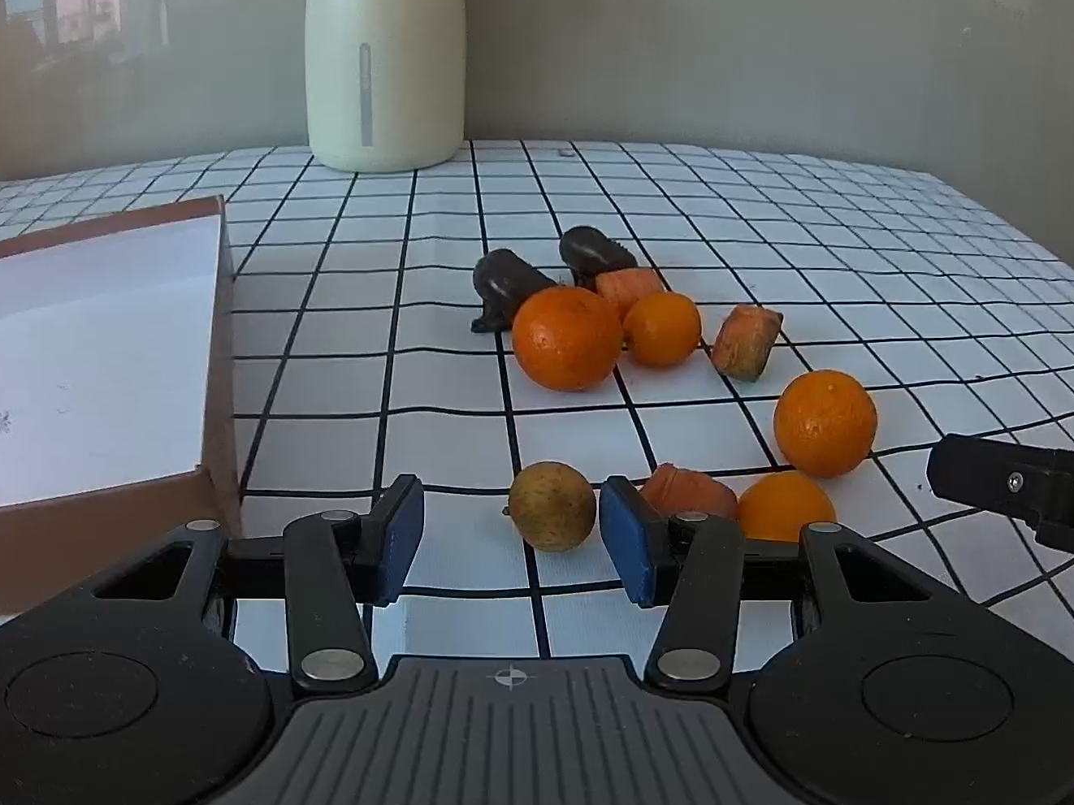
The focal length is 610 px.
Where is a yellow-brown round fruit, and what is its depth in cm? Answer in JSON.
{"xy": [553, 507], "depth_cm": 16.0}
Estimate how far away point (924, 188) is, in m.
0.551
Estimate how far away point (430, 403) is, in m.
0.230
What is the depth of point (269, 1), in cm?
47.1
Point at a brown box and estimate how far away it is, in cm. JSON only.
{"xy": [23, 352], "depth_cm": 23.3}
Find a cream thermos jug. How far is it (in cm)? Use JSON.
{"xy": [381, 17], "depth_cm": 39.1}
